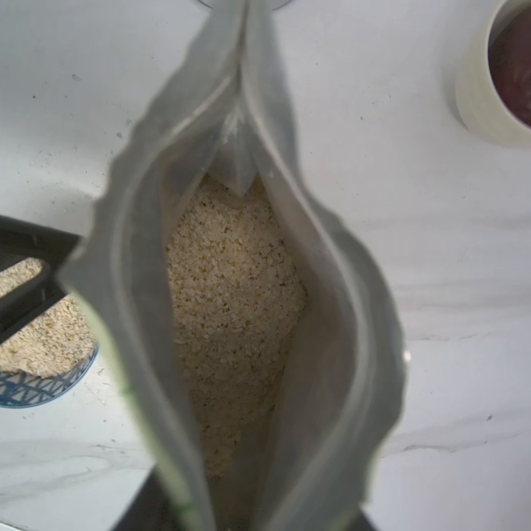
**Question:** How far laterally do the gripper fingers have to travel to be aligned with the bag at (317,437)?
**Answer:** Maybe 1.8 centimeters to the right.

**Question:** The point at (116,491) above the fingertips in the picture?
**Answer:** No.

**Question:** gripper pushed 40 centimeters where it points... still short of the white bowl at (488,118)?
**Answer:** no

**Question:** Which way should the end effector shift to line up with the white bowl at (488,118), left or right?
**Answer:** Should be right.

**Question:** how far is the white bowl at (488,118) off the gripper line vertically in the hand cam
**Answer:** Target offset 8.0 centimeters up.

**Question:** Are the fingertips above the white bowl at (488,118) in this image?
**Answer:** No.

